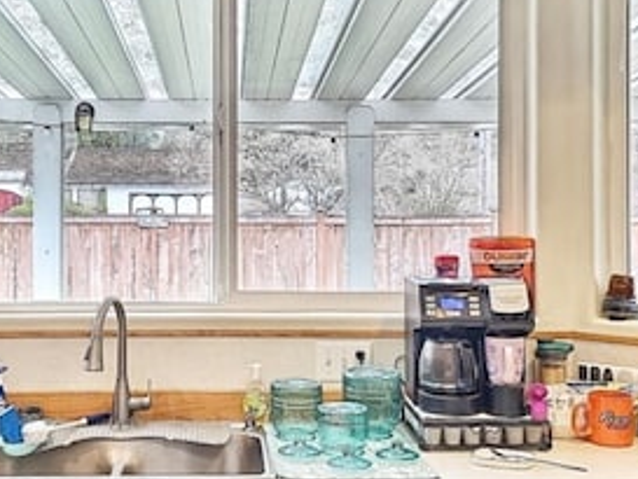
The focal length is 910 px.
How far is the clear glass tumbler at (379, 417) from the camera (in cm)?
240.6
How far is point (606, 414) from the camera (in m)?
2.230
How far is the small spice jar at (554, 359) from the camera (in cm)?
241.0
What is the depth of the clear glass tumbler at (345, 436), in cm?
228.5
